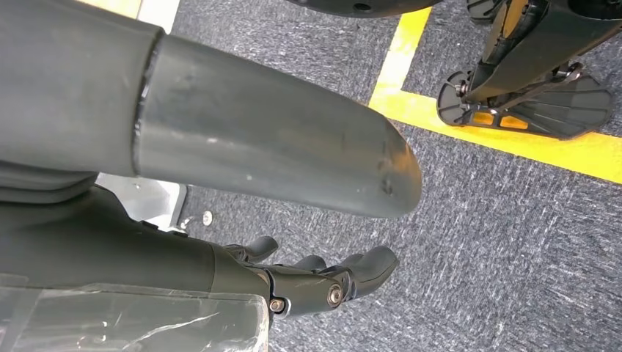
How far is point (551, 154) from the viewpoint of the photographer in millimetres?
561

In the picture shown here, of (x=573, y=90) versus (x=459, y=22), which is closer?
(x=573, y=90)

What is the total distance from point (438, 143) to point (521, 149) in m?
0.16

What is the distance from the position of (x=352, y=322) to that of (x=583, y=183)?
56.6cm

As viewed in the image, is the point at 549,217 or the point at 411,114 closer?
the point at 549,217

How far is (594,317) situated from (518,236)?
0.16 meters

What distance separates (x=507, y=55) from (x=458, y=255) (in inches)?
17.17

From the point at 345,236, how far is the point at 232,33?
0.91 meters

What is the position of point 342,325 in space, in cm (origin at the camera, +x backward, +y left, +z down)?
(-81.0, -8.3, 37.4)

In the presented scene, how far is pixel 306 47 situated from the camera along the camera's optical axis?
0.96 meters

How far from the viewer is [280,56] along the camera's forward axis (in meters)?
1.03

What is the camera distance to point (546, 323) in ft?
1.79

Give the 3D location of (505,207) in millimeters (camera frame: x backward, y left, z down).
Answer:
(-601, -374, 52)

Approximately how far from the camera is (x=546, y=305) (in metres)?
0.55

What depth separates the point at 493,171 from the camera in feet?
2.03

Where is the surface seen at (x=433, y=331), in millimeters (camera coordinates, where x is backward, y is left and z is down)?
(-666, -261, 321)

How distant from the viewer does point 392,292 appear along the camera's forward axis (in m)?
0.73

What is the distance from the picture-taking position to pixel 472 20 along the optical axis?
66.3cm

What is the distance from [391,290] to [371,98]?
47.2 cm

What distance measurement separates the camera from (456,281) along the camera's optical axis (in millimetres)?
645
